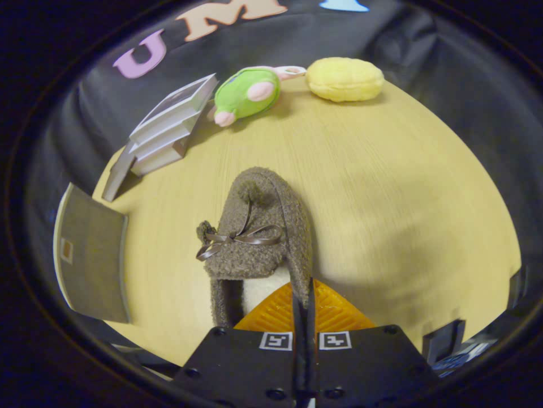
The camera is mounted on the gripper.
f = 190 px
Operator: the yellow plush cushion @ (344, 80) or the wooden table @ (392, 198) nearer to camera
Robot: The wooden table, I think.
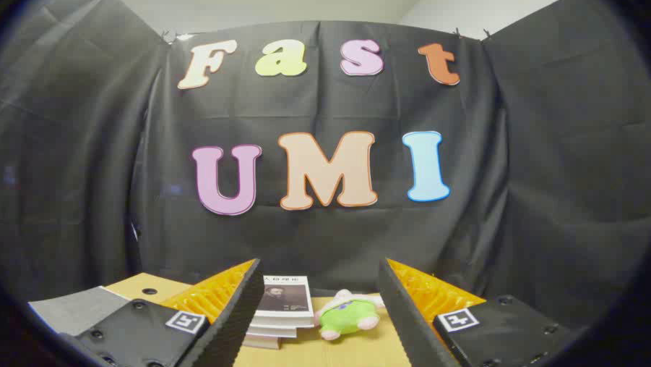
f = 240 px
Operator: the green plush toy @ (350, 315) or point (521, 234) nearer to camera
Robot: The green plush toy @ (350, 315), I think.
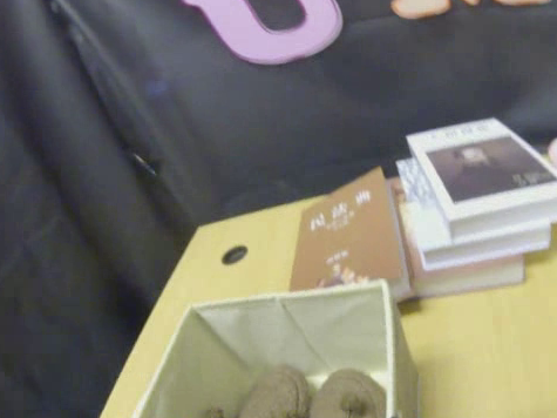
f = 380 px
Operator: point (77, 399) or the storage box @ (286, 339) nearer to camera
Robot: The storage box @ (286, 339), I think.
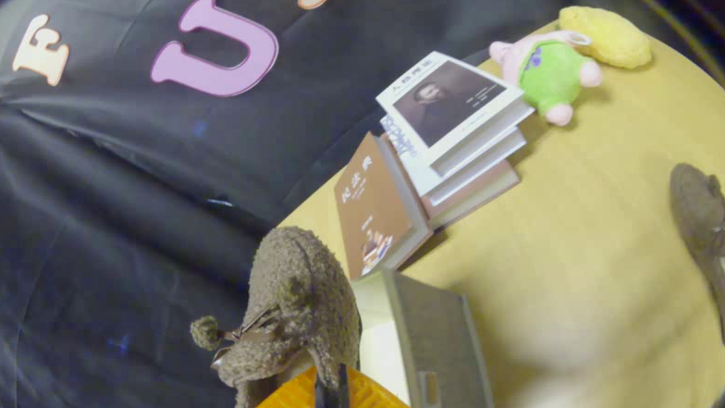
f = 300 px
Operator: the grey storage box @ (439, 352) or the fuzzy brown shoe @ (296, 305) nearer to camera
Robot: The fuzzy brown shoe, I think.
